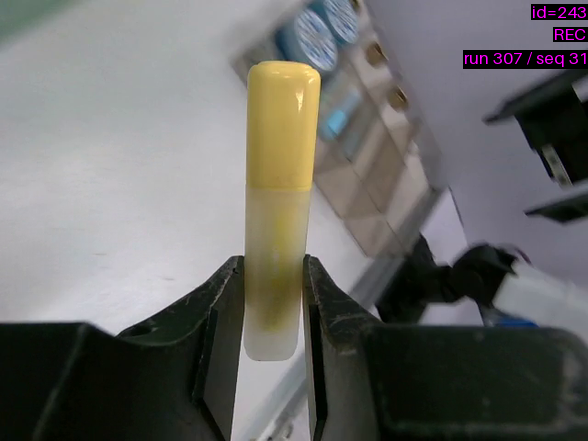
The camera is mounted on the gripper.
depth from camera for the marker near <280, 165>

12.1 cm.

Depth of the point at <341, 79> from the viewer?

52.9 cm.

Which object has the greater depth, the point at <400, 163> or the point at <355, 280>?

The point at <400, 163>.

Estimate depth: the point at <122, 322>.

26.3 cm.

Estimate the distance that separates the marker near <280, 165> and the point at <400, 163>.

54.6 cm.

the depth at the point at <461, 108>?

68.1 cm.

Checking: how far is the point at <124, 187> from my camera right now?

27.7 cm.

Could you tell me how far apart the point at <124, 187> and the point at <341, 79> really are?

37.4 cm.

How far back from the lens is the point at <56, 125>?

24.8 cm.

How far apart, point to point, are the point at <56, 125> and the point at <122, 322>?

14.7 cm.

